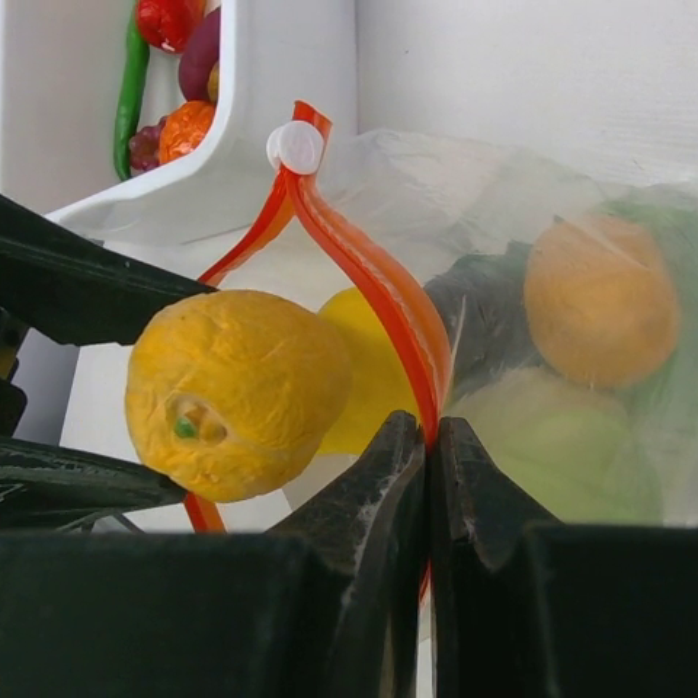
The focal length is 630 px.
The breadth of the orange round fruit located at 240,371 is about 0.054 m.
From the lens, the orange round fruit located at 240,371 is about 0.154 m away.
